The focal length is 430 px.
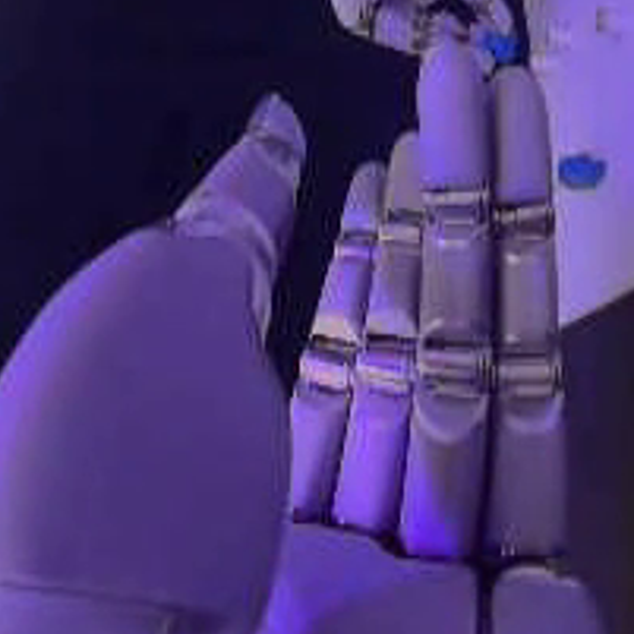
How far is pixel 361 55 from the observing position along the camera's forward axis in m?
0.700

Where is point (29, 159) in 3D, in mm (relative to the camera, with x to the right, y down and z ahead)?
(-694, -304, 855)

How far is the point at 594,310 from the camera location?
8.82 inches

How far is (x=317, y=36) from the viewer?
0.723m

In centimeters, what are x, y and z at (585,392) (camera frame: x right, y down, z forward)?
(16.2, 3.8, 23.1)

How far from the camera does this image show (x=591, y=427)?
221mm

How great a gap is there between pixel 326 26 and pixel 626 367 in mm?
711

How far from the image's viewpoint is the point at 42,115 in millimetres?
865

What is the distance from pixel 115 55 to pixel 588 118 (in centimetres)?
95.6

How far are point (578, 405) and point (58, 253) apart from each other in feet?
3.013

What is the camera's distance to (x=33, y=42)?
36.19 inches

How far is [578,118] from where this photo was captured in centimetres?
23.7

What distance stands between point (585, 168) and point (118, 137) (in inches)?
33.41

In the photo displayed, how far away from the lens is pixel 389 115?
676 millimetres

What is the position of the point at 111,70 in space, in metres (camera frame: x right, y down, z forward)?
(-0.458, -0.448, 0.826)

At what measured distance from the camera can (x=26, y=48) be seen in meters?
0.922

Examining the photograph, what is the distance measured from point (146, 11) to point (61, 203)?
41.0 cm

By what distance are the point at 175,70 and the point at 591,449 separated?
0.860 m
